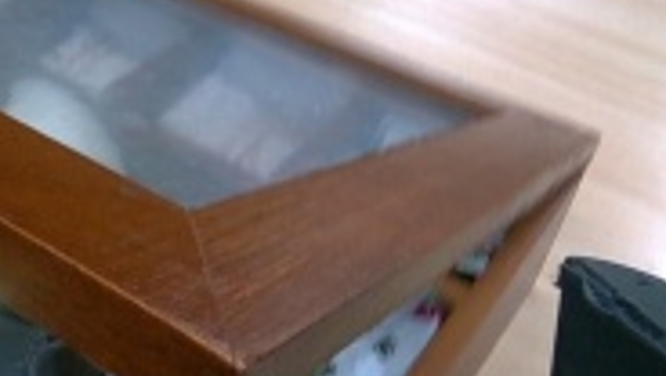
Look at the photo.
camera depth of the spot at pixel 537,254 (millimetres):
232
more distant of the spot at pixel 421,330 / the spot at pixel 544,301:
spot at pixel 544,301
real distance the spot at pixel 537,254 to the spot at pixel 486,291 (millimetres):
42
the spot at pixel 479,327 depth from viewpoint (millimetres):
190
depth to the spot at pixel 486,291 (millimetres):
196
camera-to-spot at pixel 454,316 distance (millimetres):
189
